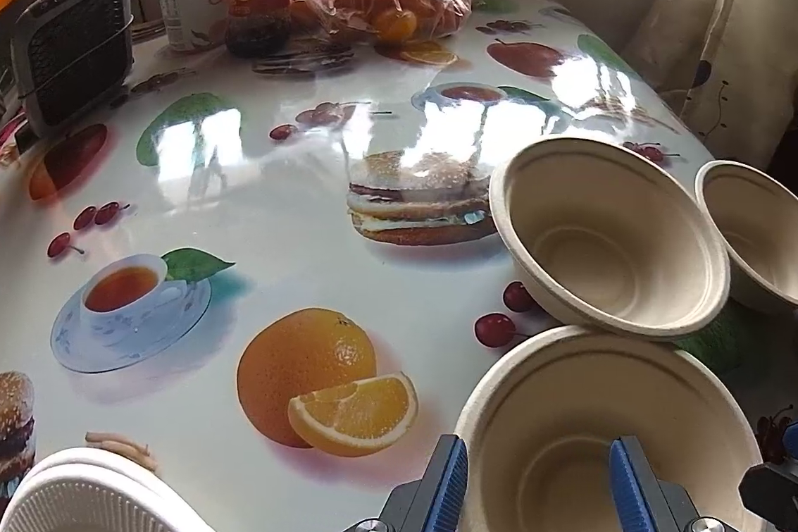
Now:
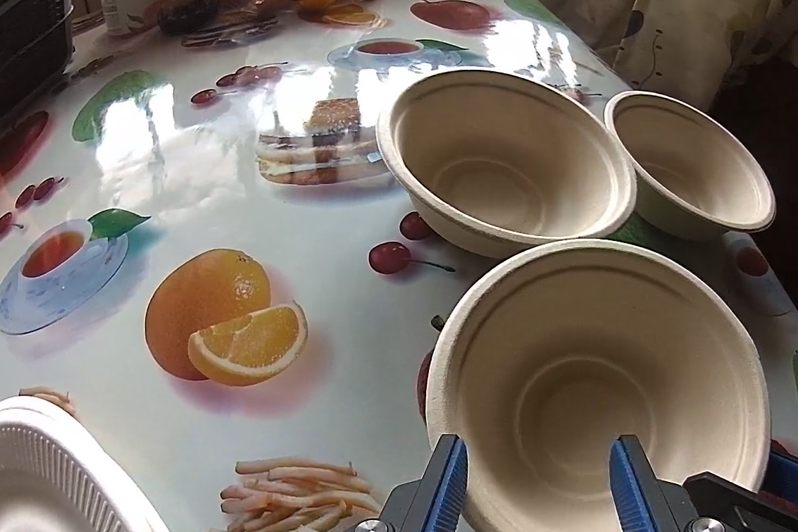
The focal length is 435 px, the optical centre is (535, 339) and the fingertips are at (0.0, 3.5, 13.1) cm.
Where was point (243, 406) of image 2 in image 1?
[349, 477]
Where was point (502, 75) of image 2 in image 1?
[607, 146]
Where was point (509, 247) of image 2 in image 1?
[604, 327]
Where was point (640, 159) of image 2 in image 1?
[724, 231]
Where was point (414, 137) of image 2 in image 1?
[521, 203]
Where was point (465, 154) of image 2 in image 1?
[565, 223]
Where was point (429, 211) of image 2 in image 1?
[535, 283]
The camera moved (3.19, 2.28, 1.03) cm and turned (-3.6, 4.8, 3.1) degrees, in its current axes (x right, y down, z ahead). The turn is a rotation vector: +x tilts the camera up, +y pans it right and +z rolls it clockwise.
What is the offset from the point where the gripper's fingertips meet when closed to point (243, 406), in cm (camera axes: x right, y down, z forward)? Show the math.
Match in image 1: (349, 477)
Lens distortion: too large to triangulate
Estimated depth ≈ 14.1 cm
Right of the camera ≈ -11.4 cm
Down from the camera ≈ 2.6 cm
From the fingertips = (right, down, depth) - fingertips = (-11.4, 2.6, 14.1) - (0.0, 3.5, 13.1) = (-11.4, -0.9, 1.0) cm
Would the fingertips close on that exact spot? no
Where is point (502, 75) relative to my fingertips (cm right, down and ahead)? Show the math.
Match in image 1: (607, 146)
Lens distortion: too large to triangulate
Estimated depth ≈ 21.5 cm
Right of the camera ≈ -1.9 cm
Down from the camera ≈ -15.1 cm
From the fingertips = (right, down, depth) - fingertips = (-1.9, -15.1, 21.5) - (0.0, 3.5, 13.1) = (-1.9, -18.6, 8.4) cm
Would the fingertips close on that exact spot? no
